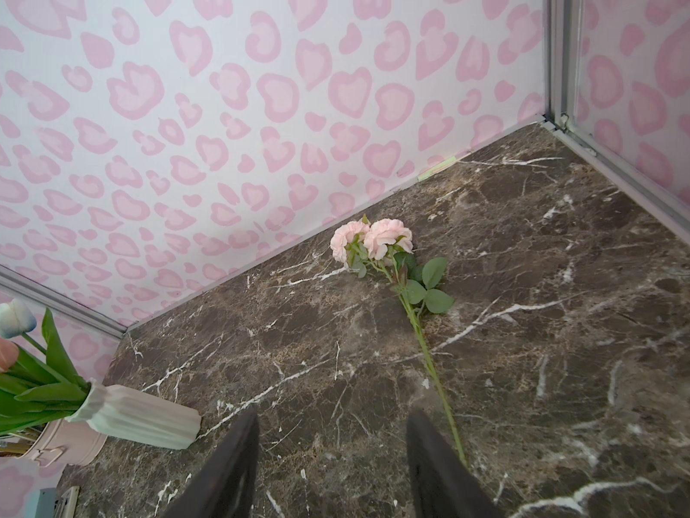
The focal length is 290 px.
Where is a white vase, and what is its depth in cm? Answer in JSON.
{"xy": [123, 412], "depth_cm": 40.8}
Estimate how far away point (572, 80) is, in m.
0.46
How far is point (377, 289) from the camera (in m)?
0.47
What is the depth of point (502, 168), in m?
0.47
